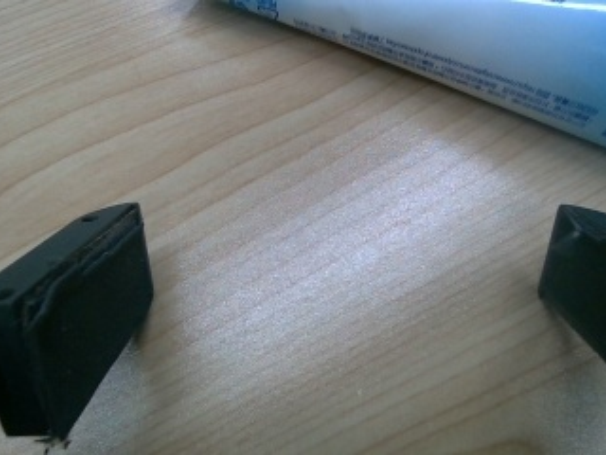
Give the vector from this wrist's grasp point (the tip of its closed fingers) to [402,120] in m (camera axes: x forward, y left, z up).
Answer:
(0.006, -0.014, 0.033)

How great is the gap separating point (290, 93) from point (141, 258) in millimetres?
66

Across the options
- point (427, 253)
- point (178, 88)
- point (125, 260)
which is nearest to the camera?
point (125, 260)

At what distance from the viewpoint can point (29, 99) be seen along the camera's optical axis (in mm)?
122

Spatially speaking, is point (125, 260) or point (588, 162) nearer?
point (125, 260)

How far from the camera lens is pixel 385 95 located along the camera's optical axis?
12.1 cm

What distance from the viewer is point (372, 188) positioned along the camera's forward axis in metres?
0.11

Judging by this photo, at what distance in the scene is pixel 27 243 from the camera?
105 mm

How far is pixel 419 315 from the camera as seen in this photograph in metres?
0.10

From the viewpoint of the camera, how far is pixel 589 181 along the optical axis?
0.11 metres

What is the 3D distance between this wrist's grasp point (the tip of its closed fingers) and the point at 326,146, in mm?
26

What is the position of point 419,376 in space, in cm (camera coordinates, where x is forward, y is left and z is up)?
(9.1, -2.6, -3.3)

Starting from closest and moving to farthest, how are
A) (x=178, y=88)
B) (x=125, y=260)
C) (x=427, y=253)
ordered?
(x=125, y=260) → (x=427, y=253) → (x=178, y=88)

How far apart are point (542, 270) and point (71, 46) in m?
0.15

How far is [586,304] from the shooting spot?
0.225ft

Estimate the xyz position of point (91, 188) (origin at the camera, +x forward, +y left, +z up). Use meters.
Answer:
(0.111, 0.056, 0.010)

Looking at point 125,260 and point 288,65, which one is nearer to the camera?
point 125,260

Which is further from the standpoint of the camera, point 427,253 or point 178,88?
point 178,88

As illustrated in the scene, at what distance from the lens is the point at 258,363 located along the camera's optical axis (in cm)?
9.3

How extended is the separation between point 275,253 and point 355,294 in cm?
2.2

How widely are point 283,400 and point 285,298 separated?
2.3 cm

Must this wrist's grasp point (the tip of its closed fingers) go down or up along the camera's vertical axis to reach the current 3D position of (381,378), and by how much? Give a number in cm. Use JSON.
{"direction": "down", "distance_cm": 3.2}

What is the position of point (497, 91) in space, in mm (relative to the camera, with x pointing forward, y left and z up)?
(106, -51, 36)

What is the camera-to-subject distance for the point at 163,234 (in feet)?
0.35

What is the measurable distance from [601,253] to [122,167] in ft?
0.36

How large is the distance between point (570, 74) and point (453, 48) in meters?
0.03

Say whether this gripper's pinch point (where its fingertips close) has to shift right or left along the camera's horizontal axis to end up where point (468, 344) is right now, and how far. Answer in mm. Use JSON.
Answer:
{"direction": "right", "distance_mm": 24}
